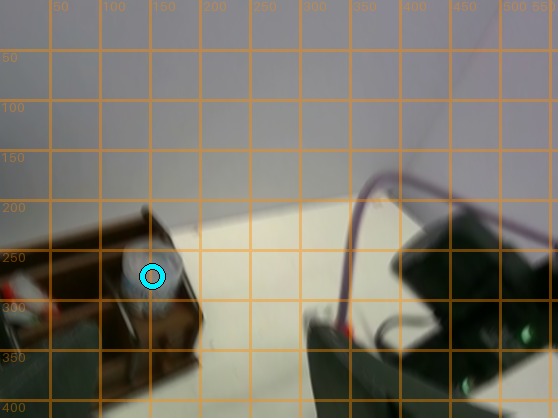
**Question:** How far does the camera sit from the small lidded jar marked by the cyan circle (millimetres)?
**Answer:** It's roughly 464 millimetres from the lens.

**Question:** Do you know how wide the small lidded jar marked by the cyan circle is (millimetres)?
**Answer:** My estimate is 58 millimetres.

